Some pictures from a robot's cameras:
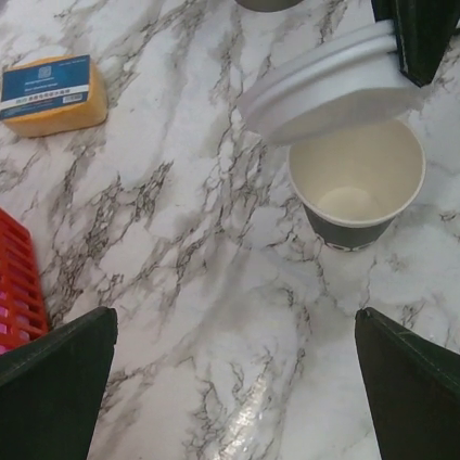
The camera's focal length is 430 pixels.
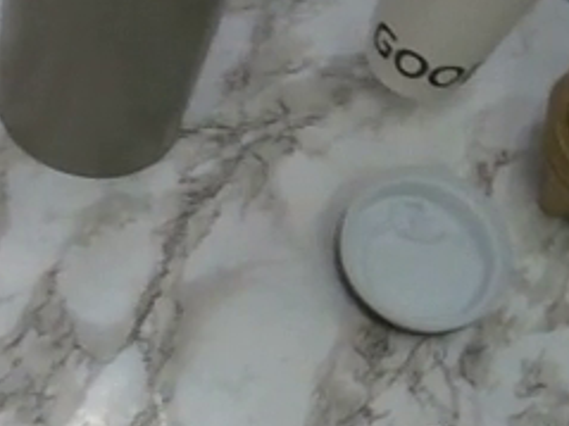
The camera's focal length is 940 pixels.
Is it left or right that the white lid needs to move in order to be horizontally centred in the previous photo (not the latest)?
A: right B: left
B
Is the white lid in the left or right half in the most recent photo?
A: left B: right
B
